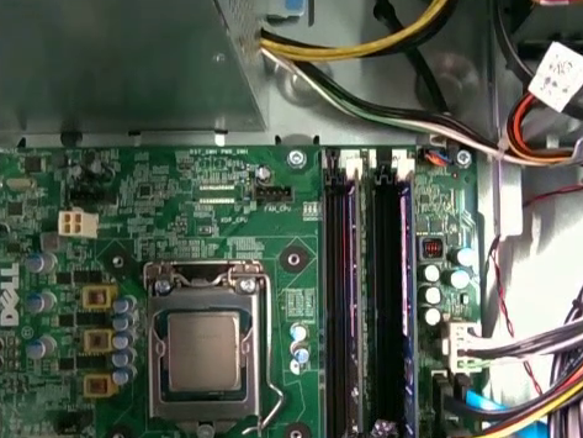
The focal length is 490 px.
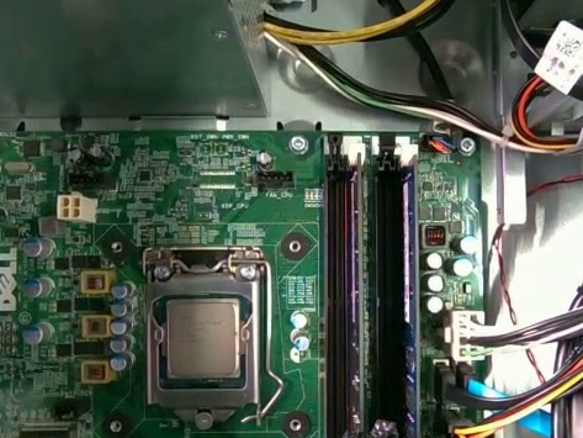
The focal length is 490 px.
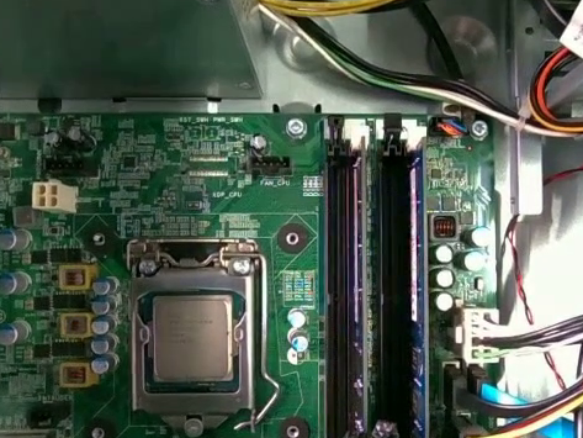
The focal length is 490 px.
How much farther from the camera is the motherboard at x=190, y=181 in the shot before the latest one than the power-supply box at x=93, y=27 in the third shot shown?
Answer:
6.6 cm
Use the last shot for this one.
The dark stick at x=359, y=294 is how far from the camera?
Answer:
18.6 cm
